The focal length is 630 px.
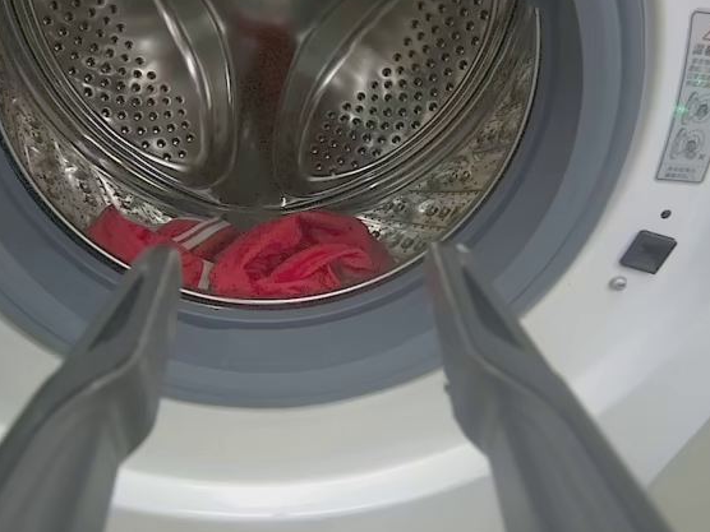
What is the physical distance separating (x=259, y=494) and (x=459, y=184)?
0.376 metres

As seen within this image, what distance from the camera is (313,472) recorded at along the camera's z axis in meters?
0.421

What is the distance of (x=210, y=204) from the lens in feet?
2.412

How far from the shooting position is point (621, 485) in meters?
0.067

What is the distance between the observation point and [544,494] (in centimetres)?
6.9

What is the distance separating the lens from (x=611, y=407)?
382 mm

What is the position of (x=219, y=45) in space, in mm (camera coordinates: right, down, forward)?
(-139, -225, 625)

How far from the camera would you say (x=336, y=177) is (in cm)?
74.3

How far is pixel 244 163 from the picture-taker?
719 mm

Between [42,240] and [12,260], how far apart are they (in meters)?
0.049

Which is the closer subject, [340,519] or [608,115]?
[608,115]

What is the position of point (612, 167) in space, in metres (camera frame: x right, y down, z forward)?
(0.124, -0.048, 0.311)

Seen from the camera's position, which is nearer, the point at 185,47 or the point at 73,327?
the point at 73,327

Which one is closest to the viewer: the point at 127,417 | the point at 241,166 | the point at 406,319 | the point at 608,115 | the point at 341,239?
the point at 127,417

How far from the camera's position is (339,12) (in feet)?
2.046

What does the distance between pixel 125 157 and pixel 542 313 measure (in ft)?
1.690

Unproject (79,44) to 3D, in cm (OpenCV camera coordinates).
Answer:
(-28.6, -23.1, 62.6)

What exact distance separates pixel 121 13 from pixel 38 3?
83mm

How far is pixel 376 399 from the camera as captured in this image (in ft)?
1.286

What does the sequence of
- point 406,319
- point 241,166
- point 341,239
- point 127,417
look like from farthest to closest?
point 241,166 > point 341,239 > point 406,319 > point 127,417

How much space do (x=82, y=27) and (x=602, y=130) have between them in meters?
0.538

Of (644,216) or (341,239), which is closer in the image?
(644,216)

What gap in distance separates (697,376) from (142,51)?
1.867 feet
